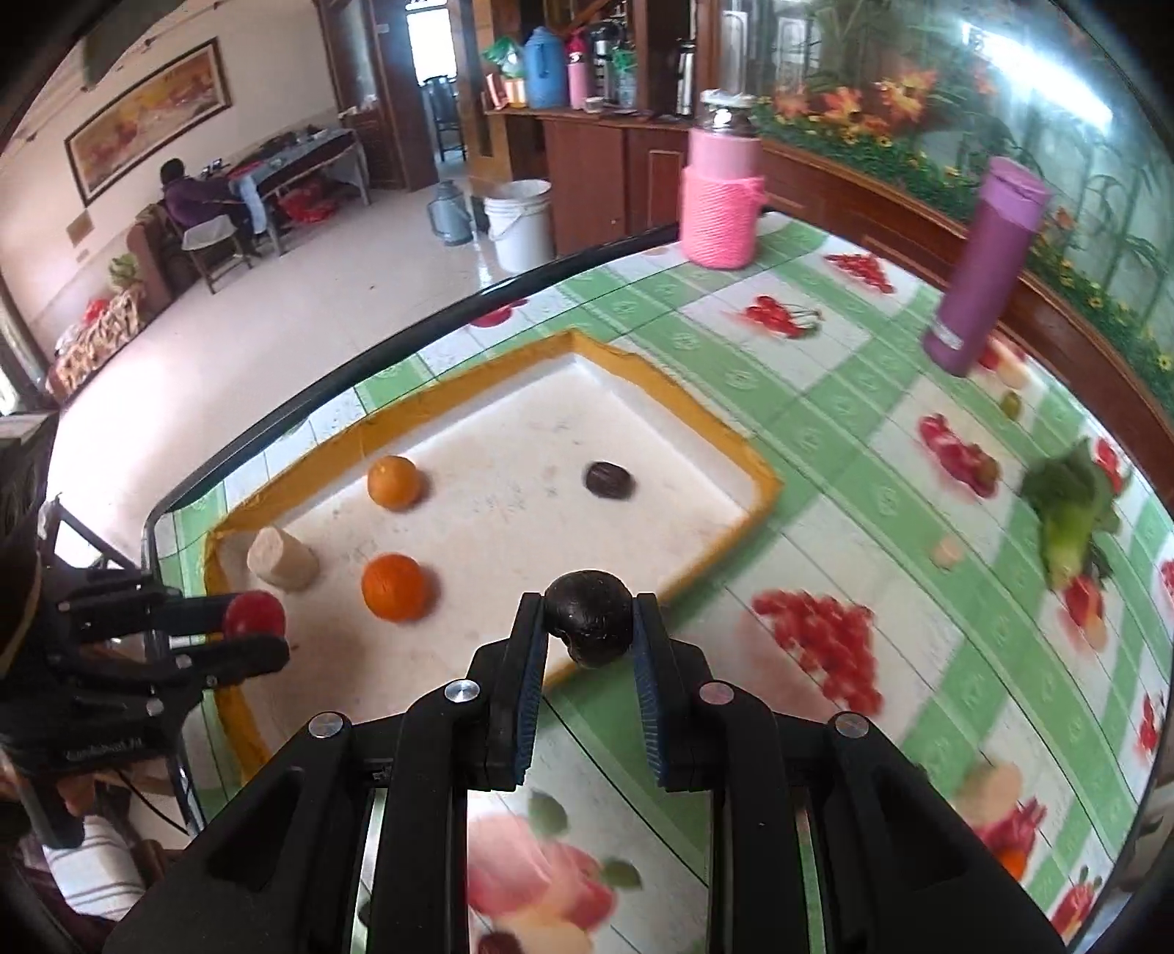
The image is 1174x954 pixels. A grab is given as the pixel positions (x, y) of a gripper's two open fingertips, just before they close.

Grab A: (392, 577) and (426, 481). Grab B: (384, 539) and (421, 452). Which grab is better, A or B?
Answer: B

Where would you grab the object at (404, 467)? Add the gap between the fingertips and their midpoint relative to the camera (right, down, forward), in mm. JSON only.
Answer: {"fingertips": [[365, 509], [431, 470]], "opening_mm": 48, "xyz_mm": [-113, 0, 260]}

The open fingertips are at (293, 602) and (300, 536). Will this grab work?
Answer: Yes

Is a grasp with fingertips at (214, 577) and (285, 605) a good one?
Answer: No

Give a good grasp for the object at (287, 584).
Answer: [[266, 604], [314, 532]]

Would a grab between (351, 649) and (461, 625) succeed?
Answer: No

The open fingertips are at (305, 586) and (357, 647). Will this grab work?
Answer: No

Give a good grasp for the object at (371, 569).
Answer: [[368, 634], [437, 558]]

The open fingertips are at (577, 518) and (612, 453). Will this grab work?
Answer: Yes

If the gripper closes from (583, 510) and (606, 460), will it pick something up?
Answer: Yes

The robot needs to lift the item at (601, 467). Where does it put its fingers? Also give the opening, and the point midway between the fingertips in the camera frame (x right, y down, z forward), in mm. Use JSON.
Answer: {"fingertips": [[583, 521], [635, 459]], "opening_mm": 51, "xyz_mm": [15, 0, 256]}

